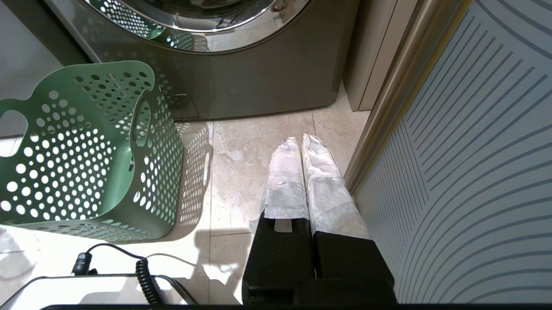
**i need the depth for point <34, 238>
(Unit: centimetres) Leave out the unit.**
76.5

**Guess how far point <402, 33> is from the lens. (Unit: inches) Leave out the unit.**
26.0

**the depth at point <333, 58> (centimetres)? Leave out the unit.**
74.5

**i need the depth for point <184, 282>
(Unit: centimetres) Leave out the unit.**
69.3

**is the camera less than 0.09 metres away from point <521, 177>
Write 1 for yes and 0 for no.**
0

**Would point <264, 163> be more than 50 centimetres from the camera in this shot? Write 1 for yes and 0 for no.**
1

